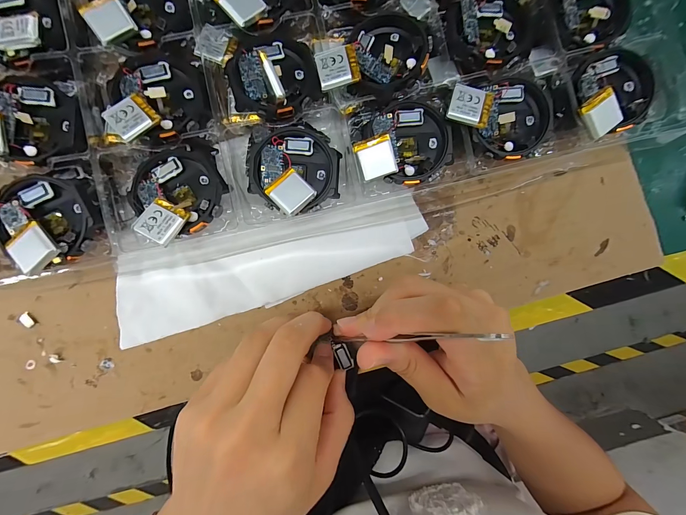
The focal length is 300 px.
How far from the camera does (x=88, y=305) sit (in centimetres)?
19.8

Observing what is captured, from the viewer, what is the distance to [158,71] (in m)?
0.178

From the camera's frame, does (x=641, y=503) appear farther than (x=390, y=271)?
Yes

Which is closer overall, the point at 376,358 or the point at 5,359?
the point at 376,358

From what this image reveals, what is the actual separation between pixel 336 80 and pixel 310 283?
0.125 m

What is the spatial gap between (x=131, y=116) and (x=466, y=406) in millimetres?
237

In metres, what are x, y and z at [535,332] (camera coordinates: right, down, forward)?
(0.660, 0.257, 1.020)

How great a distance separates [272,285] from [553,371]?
3.877 feet

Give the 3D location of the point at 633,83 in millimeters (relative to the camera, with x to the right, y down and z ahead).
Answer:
(182, -109, 187)

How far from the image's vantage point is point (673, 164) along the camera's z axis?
0.741 ft

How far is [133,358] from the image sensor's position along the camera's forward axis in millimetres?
197

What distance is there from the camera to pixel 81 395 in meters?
0.193

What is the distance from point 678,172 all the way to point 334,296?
0.277m

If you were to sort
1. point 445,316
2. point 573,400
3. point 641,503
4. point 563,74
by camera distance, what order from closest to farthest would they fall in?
point 445,316 → point 563,74 → point 641,503 → point 573,400

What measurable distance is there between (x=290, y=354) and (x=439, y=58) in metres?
0.205

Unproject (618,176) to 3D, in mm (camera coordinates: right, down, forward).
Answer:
(202, -59, 219)

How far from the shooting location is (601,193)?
0.715ft

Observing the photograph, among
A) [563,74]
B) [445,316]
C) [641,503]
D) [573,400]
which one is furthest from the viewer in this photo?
[573,400]

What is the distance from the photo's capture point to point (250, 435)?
126 millimetres

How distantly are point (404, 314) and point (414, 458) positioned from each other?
0.831ft

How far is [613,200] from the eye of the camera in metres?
0.219

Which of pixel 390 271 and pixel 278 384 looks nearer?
pixel 278 384

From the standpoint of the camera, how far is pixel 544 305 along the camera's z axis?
213 mm
